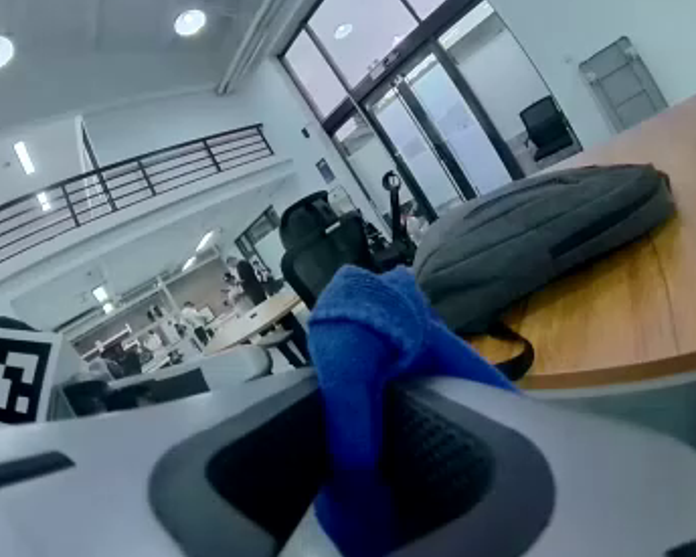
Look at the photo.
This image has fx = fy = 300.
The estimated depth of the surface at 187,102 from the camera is 198.4 in.
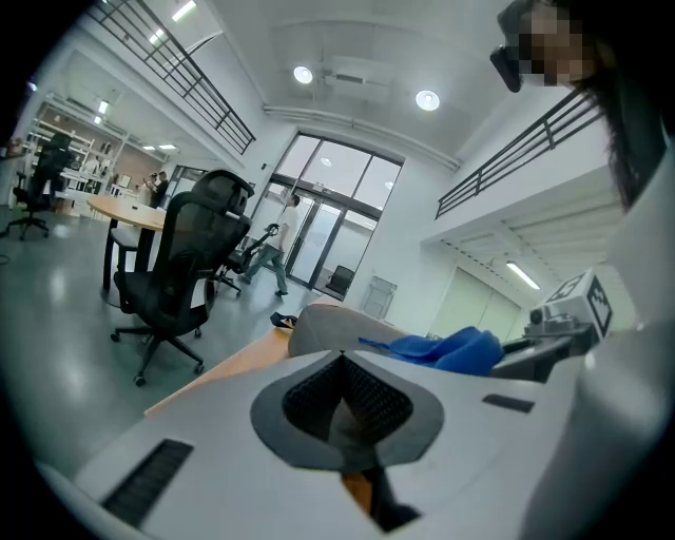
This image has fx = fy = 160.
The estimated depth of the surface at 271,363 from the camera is 10.7 in.
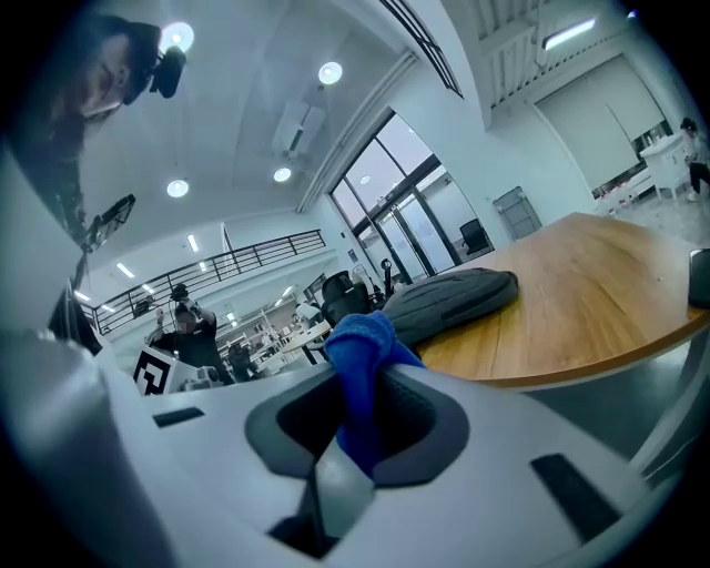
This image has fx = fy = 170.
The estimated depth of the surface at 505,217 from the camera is 99.4 in.
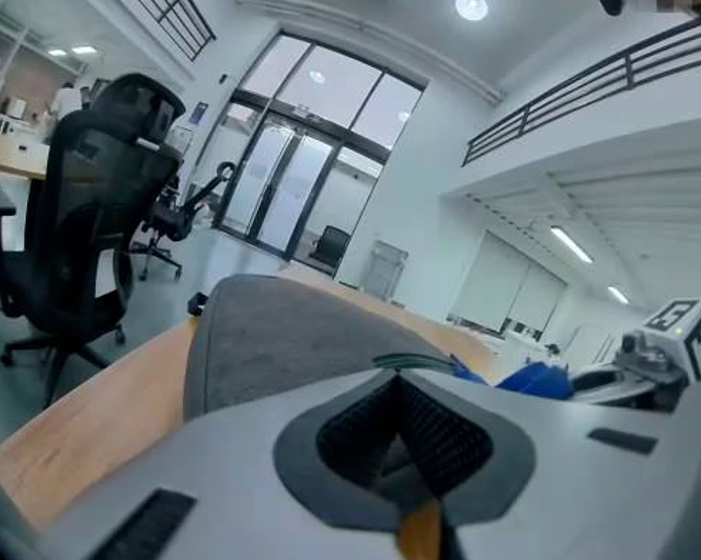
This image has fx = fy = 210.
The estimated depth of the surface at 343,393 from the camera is 3.4 in.
